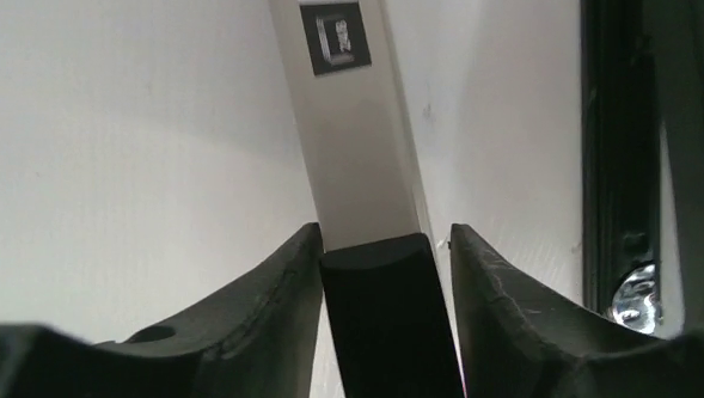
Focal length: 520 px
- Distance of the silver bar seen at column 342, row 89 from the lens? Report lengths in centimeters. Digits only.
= 11.2
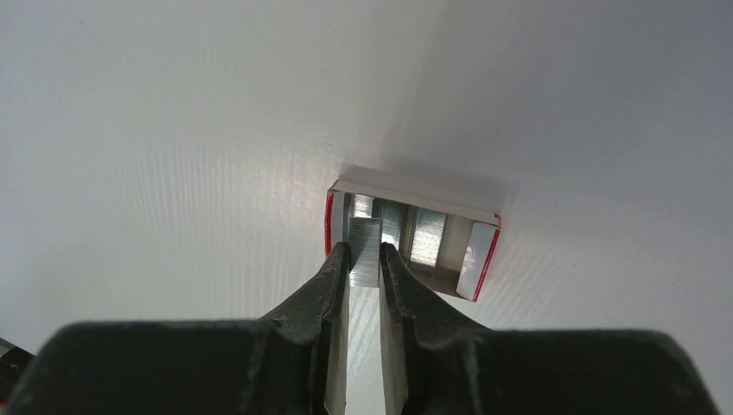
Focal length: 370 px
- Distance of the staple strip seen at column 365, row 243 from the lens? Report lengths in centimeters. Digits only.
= 14.1
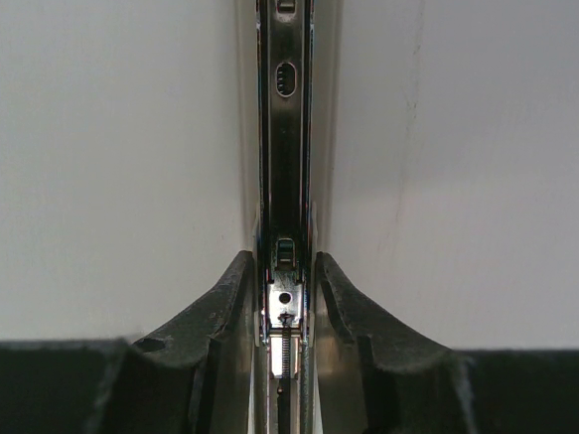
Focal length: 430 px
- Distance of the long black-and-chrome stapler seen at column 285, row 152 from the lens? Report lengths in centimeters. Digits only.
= 12.8
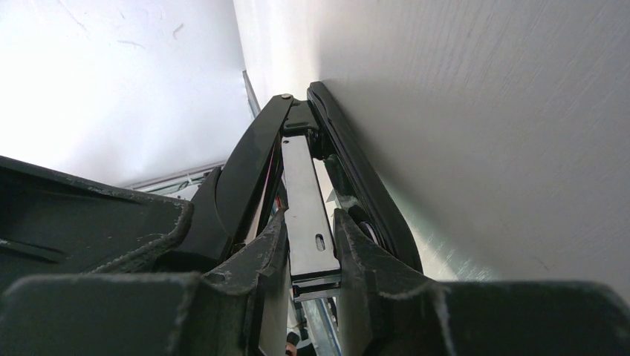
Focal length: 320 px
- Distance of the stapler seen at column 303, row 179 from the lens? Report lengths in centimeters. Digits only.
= 14.8
